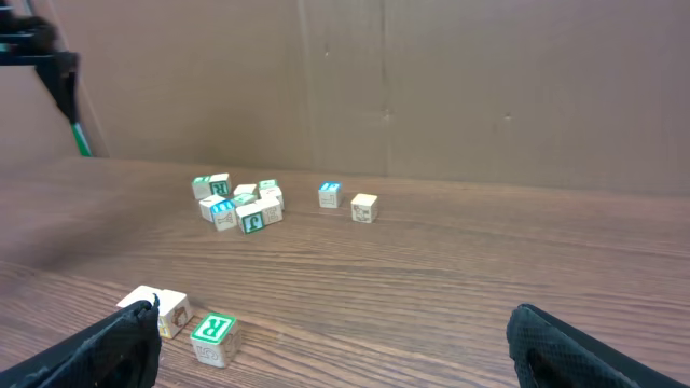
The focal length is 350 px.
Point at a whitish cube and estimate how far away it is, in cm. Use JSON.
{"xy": [214, 199], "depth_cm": 53.9}
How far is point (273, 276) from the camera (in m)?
0.409
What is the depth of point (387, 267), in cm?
40.8
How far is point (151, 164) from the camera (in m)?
0.821
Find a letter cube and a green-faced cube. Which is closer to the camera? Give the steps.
Letter cube: pixel (364, 203), depth ≈ 49.4 cm
Green-faced cube: pixel (217, 335), depth ≈ 29.4 cm
Compare the depths: 29.4 < 49.4
Closer: green-faced cube
